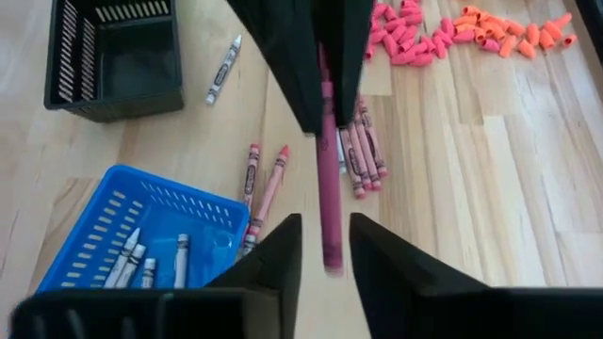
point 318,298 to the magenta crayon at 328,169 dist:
17 cm.
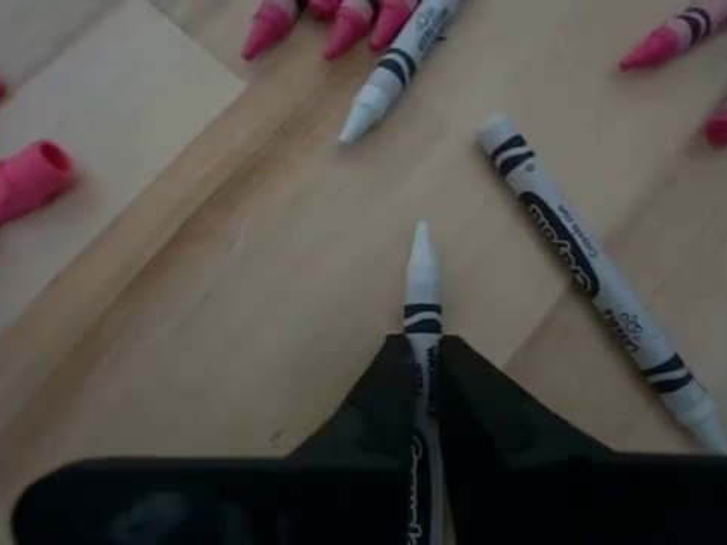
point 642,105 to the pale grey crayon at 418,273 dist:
7 cm.
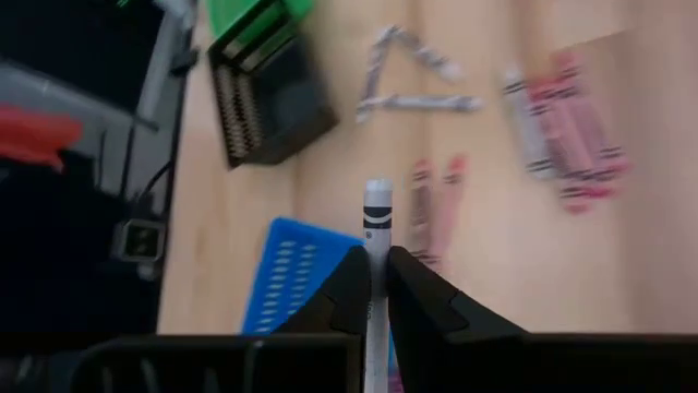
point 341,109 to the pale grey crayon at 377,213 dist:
25 cm.
